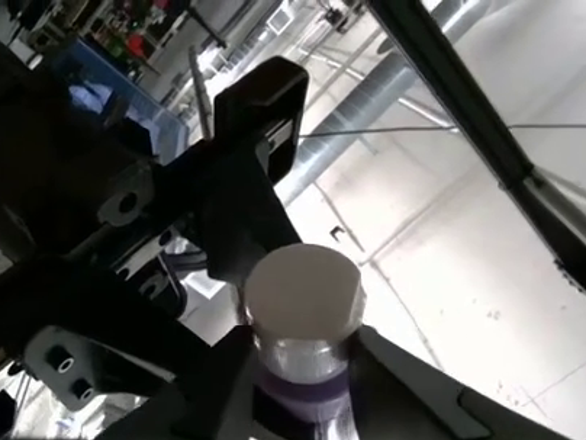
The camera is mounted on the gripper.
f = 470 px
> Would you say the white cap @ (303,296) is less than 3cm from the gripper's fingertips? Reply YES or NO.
YES
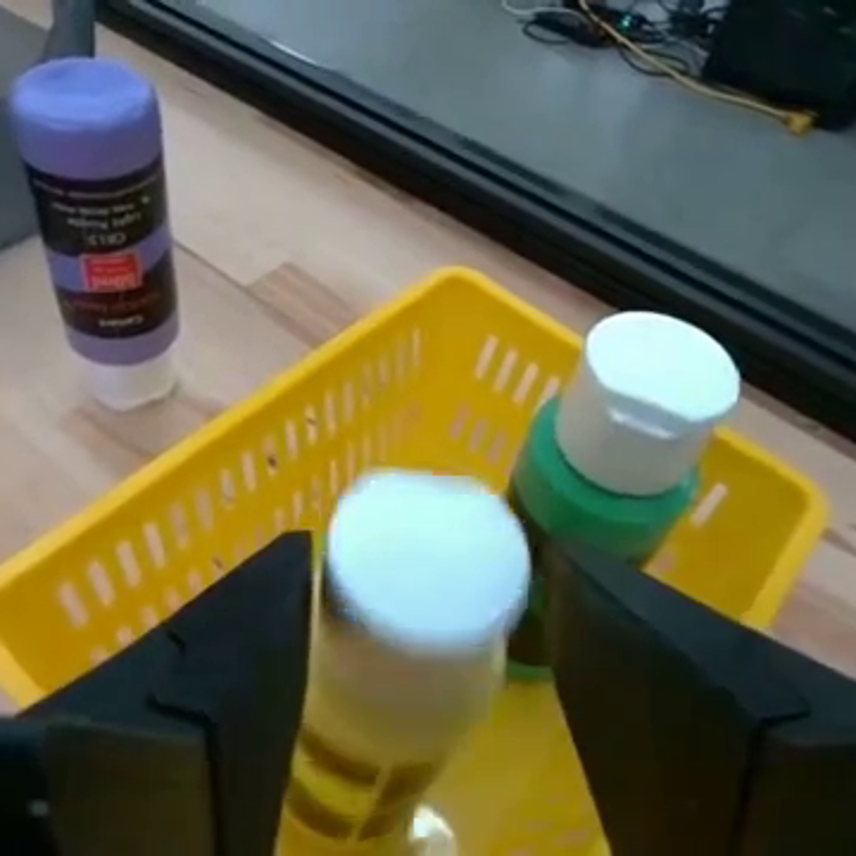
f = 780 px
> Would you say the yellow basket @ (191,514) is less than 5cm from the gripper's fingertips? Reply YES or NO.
NO
